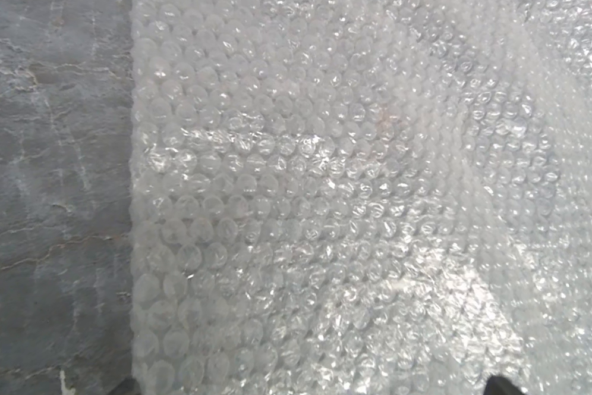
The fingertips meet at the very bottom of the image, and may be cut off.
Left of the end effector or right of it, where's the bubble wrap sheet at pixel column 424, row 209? Right
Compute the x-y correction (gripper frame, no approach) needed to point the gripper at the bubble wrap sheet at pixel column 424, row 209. Right by 5.8 centimeters, then down by 2.6 centimeters
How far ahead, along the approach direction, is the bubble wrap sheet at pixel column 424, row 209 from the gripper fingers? 11.2 centimeters
